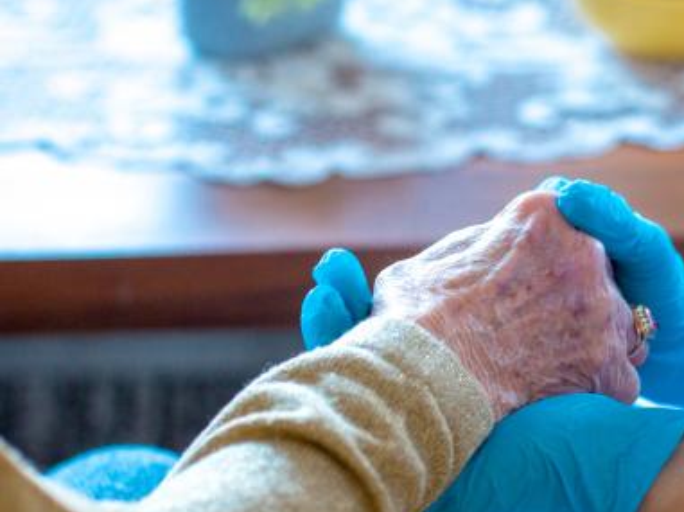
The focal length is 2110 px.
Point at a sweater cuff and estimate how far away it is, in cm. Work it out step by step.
Location: (431, 374)
Opposite edges: (368, 318), (487, 435)
Size in pixels = sqrt((487 - 368)**2 + (435 - 318)**2) = 167 px
Real size ~ 8.0 cm
Depth = focal length * real size / size in pixels = 2110 * 8.0 / 167 = 101.1 cm
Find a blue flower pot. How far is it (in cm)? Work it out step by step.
Location: (237, 27)
Opposite edges: (180, 13), (340, 11)
Size in pixels = sqrt((340 - 180)**2 + (13 - 11)**2) = 160 px
Real size ~ 11.9 cm
Depth = focal length * real size / size in pixels = 2110 * 11.9 / 160 = 156.9 cm
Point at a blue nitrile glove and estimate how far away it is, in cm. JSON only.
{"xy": [568, 476], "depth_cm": 103.8}
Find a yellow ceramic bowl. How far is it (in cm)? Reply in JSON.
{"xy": [666, 9], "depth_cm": 156.0}
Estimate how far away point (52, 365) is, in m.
1.879
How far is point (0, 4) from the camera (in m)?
1.667
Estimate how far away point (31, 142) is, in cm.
144.4
